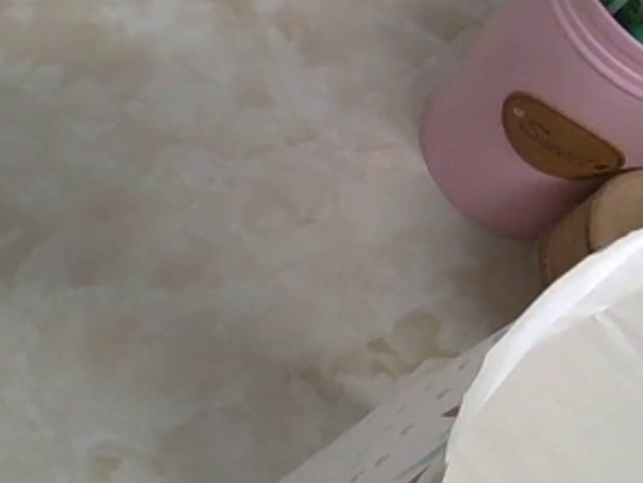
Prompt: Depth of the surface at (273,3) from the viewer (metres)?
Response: Somewhere near 0.471 m.

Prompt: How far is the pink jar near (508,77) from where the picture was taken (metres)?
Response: I'd say 0.378 m.

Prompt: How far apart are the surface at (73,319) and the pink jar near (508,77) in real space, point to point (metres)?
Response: 0.217 m

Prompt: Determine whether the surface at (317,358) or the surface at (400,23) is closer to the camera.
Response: It's the surface at (317,358).

